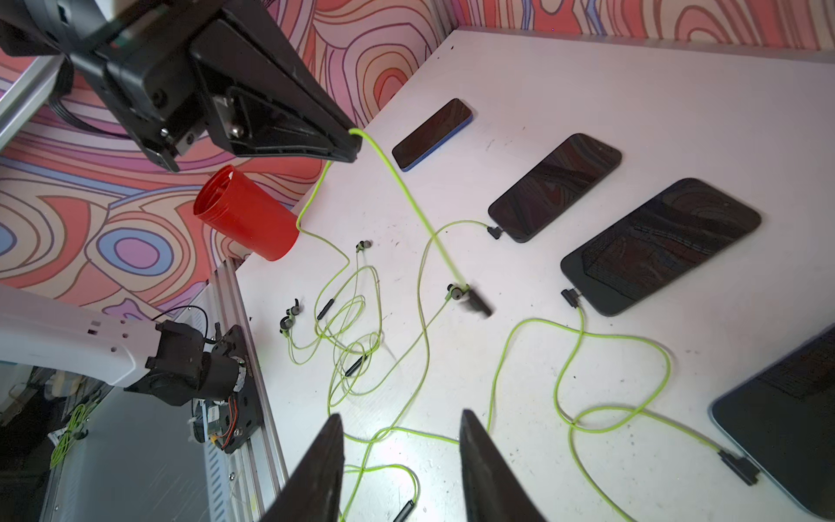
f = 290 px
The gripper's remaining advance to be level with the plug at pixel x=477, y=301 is 234 millimeters.
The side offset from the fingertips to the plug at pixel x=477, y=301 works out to 87 millimeters to the right.
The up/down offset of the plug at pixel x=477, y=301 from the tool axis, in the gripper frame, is 111 millimeters down.
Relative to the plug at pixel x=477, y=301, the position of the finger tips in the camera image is lower.
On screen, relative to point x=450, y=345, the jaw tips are lower.
